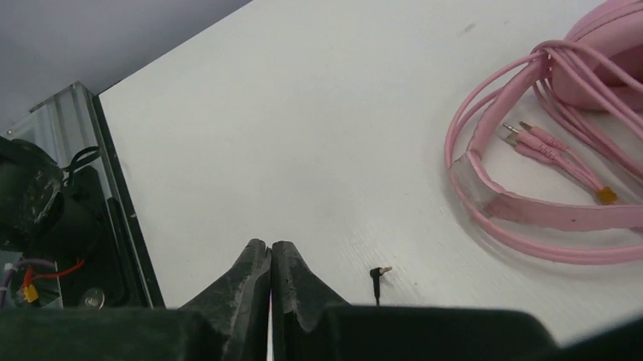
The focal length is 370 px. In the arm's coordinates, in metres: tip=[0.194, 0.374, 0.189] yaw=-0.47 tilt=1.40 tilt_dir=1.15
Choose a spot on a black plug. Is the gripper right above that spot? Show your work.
Black plug: pixel (377, 273)
Spot straight below the gripper: (337, 332)
Offset right in the image: about 0.038 m
Offset up in the image: about 0.046 m
Image right, in the arm's axes = (cos(yaw), sin(yaw)) = (cos(-0.47), sin(-0.47)) = (0.892, -0.453)
Image up, in the arm's axes = (-sin(yaw), cos(yaw)) = (0.453, 0.892)
Move = offset right * image right + offset up * image up = 0.038 * (0.892, -0.453) + 0.046 * (0.453, 0.892) = (0.055, 0.024) m
Goal = tip + move = (0.194, 0.374) + (0.055, 0.024) = (0.249, 0.398) m
Distance to move = sqrt(0.055^2 + 0.024^2) = 0.060 m
Lined up (within 0.02 m)? 0.060 >= 0.02, so no
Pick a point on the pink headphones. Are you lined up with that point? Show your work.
Pink headphones: pixel (580, 72)
Spot straight below the gripper: (337, 332)
Offset right in the image: about 0.206 m
Offset up in the image: about 0.163 m
Image right, in the arm's axes = (cos(yaw), sin(yaw)) = (cos(-0.47), sin(-0.47)) = (0.892, -0.453)
Image up, in the arm's axes = (-sin(yaw), cos(yaw)) = (0.453, 0.892)
Move = offset right * image right + offset up * image up = 0.206 * (0.892, -0.453) + 0.163 * (0.453, 0.892) = (0.258, 0.052) m
Goal = tip + move = (0.194, 0.374) + (0.258, 0.052) = (0.452, 0.426) m
Distance to move = sqrt(0.258^2 + 0.052^2) = 0.263 m
Lined up (within 0.02 m)? 0.263 >= 0.02, so no
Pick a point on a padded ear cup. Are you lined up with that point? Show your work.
Padded ear cup: pixel (609, 30)
Spot straight below the gripper: (337, 332)
Offset right in the image: about 0.220 m
Offset up in the image: about 0.177 m
Image right, in the arm's axes = (cos(yaw), sin(yaw)) = (cos(-0.47), sin(-0.47)) = (0.892, -0.453)
Image up, in the arm's axes = (-sin(yaw), cos(yaw)) = (0.453, 0.892)
Move = offset right * image right + offset up * image up = 0.220 * (0.892, -0.453) + 0.177 * (0.453, 0.892) = (0.276, 0.058) m
Goal = tip + move = (0.194, 0.374) + (0.276, 0.058) = (0.470, 0.432) m
Distance to move = sqrt(0.276^2 + 0.058^2) = 0.282 m
Lined up (within 0.02 m)? 0.282 >= 0.02, so no
